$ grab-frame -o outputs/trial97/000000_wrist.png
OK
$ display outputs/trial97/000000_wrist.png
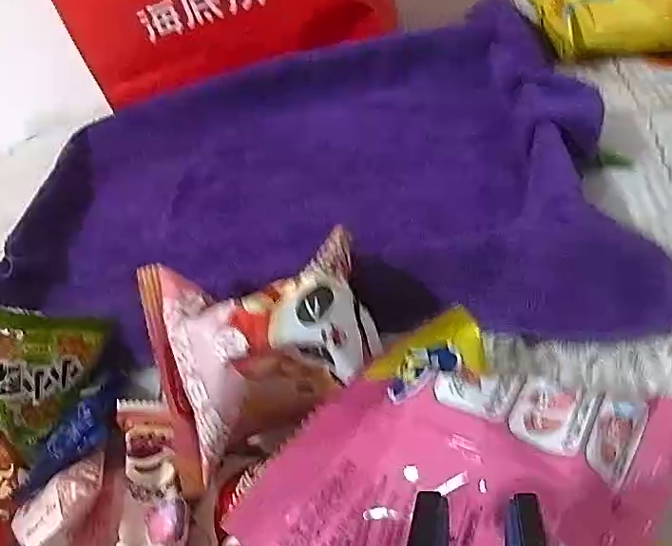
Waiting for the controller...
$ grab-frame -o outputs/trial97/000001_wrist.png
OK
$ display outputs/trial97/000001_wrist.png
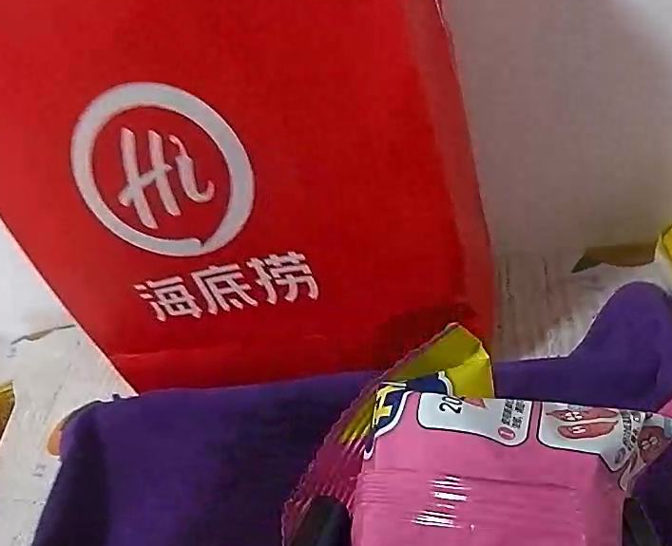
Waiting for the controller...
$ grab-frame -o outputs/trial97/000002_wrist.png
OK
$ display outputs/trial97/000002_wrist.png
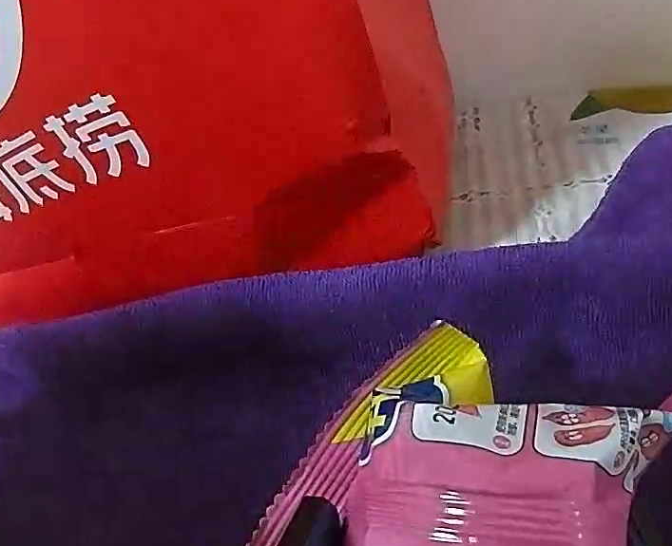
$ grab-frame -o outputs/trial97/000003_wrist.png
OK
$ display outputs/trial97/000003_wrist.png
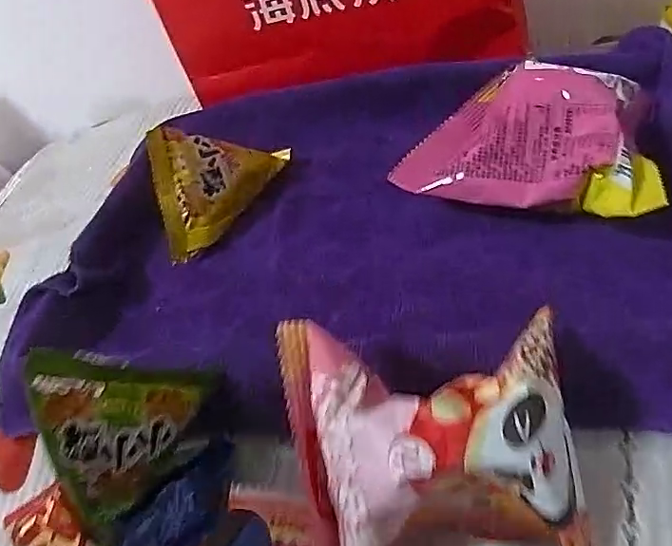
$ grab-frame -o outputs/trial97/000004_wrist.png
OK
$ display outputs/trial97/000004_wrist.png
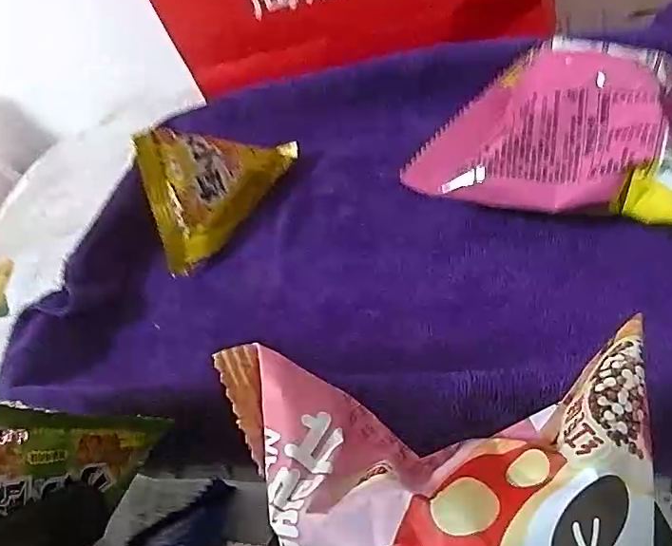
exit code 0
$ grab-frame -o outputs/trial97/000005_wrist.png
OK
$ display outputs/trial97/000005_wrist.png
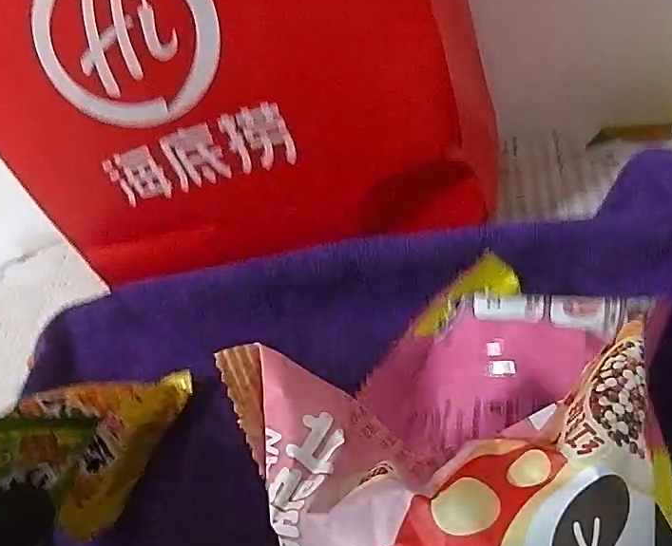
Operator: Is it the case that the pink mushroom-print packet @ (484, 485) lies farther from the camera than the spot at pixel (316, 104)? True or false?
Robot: False
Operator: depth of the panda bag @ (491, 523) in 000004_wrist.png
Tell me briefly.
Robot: Maybe 2.8 in.
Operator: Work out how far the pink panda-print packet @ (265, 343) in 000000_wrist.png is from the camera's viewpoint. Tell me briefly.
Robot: Close to 6.9 in.
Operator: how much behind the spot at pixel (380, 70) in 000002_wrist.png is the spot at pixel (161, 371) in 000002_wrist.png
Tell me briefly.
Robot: Estimated 2.0 in.
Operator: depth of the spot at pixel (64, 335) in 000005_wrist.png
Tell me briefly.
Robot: Depth: 11.7 in.
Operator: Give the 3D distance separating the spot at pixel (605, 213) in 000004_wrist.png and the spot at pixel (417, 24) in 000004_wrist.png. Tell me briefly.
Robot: Straight line: 6.4 in.
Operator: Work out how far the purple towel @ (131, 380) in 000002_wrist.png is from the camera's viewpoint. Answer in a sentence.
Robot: I'd say 7.5 in.
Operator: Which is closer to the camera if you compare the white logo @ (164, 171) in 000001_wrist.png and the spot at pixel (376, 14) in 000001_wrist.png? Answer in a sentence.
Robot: The spot at pixel (376, 14) in 000001_wrist.png is the nearer one.
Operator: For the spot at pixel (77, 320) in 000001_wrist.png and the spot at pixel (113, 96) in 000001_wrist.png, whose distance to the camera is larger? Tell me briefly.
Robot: Looks like the spot at pixel (77, 320) in 000001_wrist.png.
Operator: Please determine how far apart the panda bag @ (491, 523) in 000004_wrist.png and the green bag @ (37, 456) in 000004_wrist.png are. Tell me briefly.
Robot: Estimated: 5.1 in.
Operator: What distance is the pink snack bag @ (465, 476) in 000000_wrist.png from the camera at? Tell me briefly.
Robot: About 5.4 in.
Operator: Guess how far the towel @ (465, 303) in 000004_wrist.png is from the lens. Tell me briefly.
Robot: About 8.2 in.
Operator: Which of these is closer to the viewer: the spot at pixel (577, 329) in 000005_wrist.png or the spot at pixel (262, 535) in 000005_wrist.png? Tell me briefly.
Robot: the spot at pixel (577, 329) in 000005_wrist.png
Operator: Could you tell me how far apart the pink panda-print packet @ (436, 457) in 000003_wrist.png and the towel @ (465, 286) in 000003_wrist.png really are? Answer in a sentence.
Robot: My estimate is 4.7 in.
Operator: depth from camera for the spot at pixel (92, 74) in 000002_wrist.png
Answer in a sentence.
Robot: It's 5.2 in away.
